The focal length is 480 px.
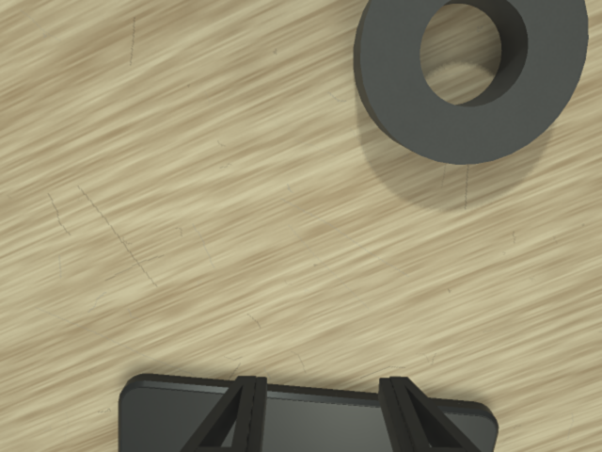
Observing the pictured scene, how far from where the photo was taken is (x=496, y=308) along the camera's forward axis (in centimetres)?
18.4

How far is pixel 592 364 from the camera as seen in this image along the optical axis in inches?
7.53

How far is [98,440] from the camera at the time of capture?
0.653 ft

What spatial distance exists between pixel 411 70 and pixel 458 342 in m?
0.107

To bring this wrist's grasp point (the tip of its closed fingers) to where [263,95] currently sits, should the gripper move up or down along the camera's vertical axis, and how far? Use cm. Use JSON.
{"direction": "up", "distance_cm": 7.7}

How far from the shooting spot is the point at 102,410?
0.195 m

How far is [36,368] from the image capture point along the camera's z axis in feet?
0.622

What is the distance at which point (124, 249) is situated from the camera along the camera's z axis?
17.6 cm

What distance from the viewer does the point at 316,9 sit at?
0.508ft

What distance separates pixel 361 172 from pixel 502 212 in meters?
0.054

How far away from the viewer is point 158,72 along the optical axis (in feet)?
0.523

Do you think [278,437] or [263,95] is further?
[278,437]

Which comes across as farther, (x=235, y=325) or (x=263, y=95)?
(x=235, y=325)

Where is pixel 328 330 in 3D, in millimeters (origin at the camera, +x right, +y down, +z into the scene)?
(11, 41, 186)

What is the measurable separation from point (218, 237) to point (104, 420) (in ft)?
0.307

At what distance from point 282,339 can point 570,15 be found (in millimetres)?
144

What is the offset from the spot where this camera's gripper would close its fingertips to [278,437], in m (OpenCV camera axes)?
(-0.013, 0.051, 0.091)

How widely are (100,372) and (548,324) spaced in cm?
17.8

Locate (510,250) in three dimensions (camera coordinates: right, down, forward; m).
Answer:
(0.078, 0.009, 0.178)

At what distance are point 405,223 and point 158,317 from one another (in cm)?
10.1

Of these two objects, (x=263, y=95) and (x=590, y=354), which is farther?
(x=590, y=354)

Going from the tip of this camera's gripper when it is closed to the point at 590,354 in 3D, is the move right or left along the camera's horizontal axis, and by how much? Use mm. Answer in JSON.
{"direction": "right", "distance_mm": 111}

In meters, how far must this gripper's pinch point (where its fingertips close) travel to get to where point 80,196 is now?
0.119

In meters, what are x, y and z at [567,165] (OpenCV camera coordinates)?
(0.095, -0.022, 0.169)

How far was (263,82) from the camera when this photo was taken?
0.161m
